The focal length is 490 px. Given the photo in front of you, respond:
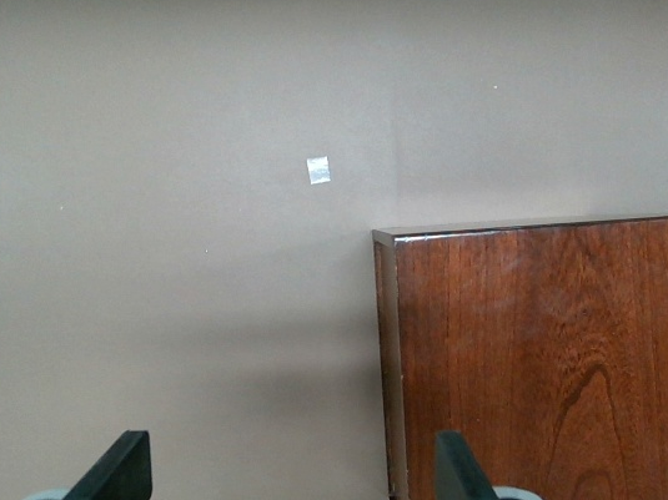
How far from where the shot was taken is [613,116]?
58.3 centimetres

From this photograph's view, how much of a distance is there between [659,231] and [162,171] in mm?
506

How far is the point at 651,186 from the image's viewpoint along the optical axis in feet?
1.93

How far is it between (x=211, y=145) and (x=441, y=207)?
0.933 ft

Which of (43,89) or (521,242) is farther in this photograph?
(43,89)

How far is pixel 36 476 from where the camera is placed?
1.950 ft

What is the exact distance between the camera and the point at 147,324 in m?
0.59

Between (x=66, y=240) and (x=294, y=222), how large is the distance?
27.8 cm

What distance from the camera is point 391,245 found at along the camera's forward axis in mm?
401

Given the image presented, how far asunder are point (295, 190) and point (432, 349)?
280mm

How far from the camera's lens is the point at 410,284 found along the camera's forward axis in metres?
0.38

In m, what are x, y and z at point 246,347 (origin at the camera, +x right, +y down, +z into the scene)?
(-0.108, 0.120, 0.590)

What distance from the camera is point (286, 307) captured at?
589 millimetres

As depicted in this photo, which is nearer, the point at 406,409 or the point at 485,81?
the point at 406,409

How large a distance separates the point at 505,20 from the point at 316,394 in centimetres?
50.0

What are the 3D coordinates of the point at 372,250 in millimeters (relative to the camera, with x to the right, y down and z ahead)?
(46, 0, 586)

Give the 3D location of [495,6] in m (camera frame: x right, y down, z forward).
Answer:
(0.188, -0.284, 0.573)

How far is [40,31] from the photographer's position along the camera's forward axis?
1.856ft

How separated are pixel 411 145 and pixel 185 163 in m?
0.27

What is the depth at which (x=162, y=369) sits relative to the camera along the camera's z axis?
590 mm

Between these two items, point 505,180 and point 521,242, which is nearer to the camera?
point 521,242
